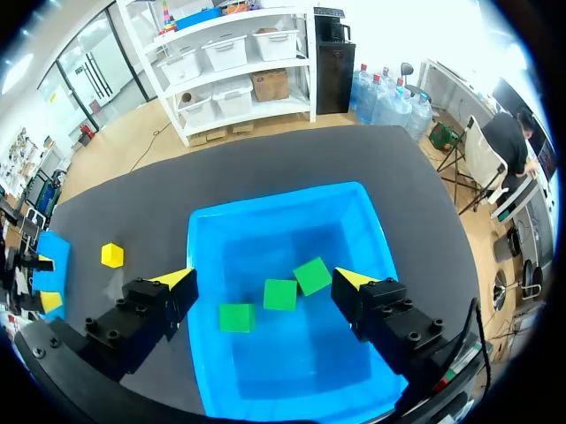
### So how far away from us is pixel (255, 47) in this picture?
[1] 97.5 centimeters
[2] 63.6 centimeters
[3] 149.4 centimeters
1

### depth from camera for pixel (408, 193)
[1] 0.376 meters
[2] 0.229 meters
2

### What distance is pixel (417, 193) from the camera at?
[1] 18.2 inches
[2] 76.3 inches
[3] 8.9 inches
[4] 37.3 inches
3

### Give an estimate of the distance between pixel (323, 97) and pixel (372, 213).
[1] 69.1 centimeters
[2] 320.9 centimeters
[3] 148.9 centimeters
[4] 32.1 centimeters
3

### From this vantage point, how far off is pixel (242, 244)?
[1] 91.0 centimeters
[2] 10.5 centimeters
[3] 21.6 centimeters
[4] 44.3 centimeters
3

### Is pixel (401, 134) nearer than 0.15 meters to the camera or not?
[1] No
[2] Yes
1

